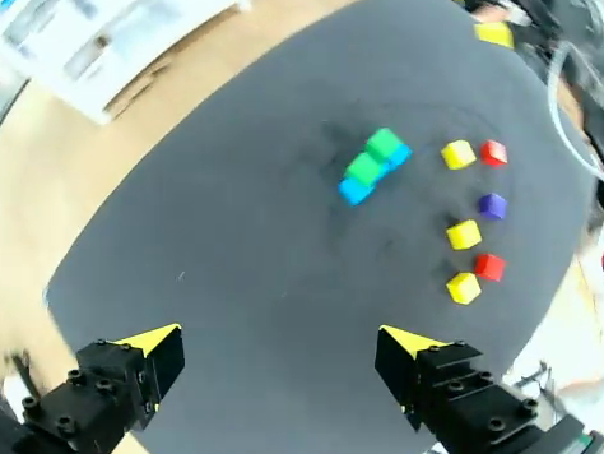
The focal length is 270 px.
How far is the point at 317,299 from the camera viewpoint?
0.337 metres

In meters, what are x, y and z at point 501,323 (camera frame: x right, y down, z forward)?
(0.325, 0.150, 0.323)

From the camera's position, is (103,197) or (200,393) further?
(103,197)

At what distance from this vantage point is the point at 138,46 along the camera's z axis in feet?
3.383

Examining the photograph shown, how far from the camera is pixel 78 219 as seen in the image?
1.099 metres

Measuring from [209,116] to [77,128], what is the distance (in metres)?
1.566

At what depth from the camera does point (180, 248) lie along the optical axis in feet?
1.140

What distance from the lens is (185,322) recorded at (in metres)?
0.333

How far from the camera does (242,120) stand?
372 millimetres

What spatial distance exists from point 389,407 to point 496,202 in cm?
33.5

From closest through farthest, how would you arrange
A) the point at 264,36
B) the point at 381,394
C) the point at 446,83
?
the point at 381,394, the point at 446,83, the point at 264,36

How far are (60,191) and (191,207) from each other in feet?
4.962

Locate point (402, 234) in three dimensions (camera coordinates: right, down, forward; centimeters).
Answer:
(13.6, 0.9, 34.7)

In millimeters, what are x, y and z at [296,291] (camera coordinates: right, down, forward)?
(-7, 83, 339)

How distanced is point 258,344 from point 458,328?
0.947 feet

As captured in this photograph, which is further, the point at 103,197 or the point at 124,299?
the point at 103,197

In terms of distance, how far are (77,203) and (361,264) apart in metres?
1.546

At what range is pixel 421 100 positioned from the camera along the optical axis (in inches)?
14.73

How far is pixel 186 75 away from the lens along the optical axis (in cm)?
117.9

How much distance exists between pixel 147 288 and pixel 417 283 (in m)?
0.384

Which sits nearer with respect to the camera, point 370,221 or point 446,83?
point 370,221

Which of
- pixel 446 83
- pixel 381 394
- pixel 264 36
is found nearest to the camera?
pixel 381 394

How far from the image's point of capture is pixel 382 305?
334 millimetres
